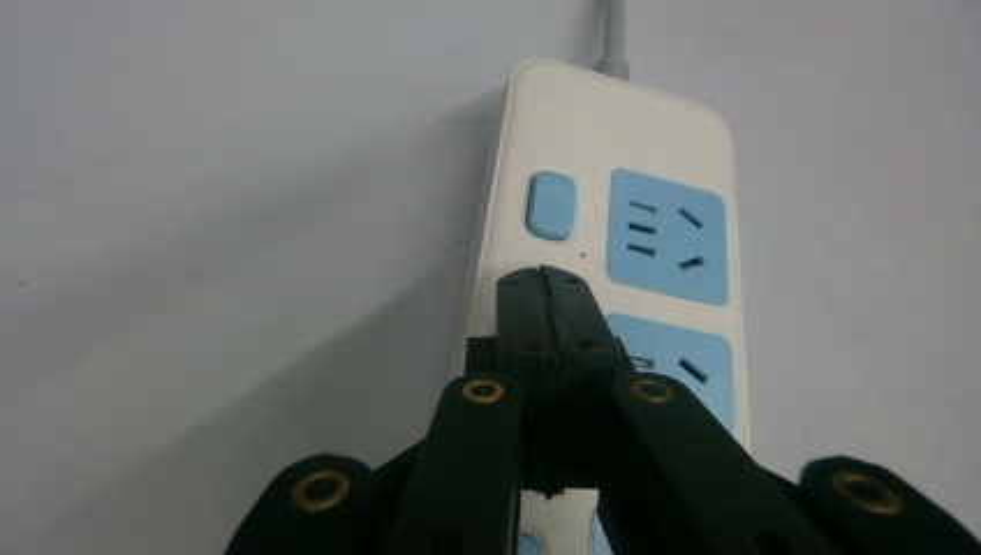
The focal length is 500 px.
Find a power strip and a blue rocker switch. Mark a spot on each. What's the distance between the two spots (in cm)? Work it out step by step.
Power strip: pixel (607, 193), depth ~ 13.7 cm
Blue rocker switch: pixel (549, 216), depth ~ 12.7 cm
Offset across the image ~ 1.9 cm
Depth offset = 13.7 - 12.7 = 1.0 cm
Straight-line distance = sqrt(offset across the image**2 + depth offset**2) = sqrt(1.9**2 + 1.0**2) = 2.1 cm
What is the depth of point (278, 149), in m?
0.150
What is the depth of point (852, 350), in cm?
17.2
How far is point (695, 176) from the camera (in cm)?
14.6
